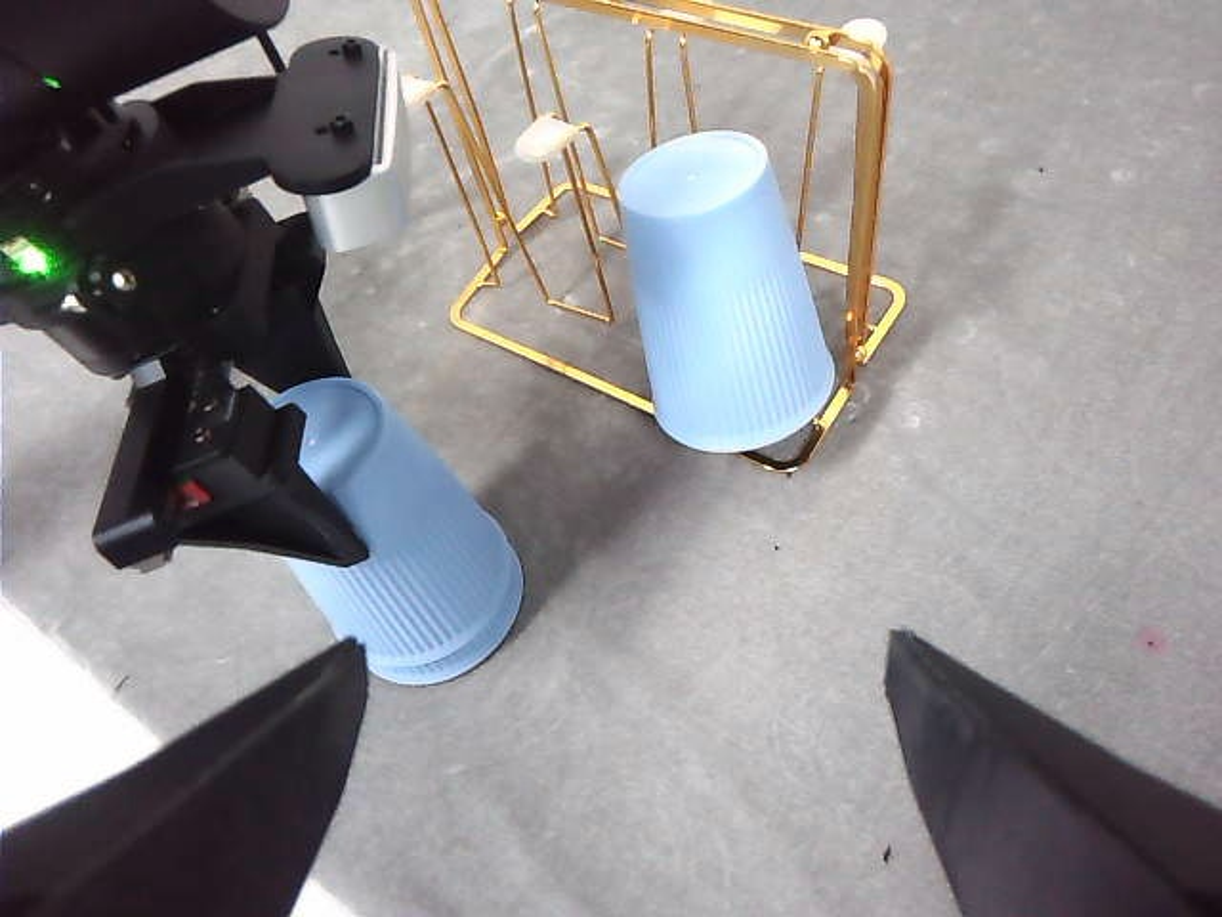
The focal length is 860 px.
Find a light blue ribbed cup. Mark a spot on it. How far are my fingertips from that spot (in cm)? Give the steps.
Where the fingertips would meet: at (633, 662), depth ≈ 12.3 cm
Light blue ribbed cup: at (739, 363), depth ≈ 33.2 cm
Forward = object depth - fingertip depth = 33.2 - 12.3 = 20.9 cm
Right of the fingertips ≈ 4.3 cm
Down from the fingertips ≈ -6.5 cm
Total distance = √(forward² + right² + down²) = √(20.9² + 4.3² + (-6.5)²) = 22.3 cm
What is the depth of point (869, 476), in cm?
39.6
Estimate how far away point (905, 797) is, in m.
0.322
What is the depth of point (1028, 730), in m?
0.091
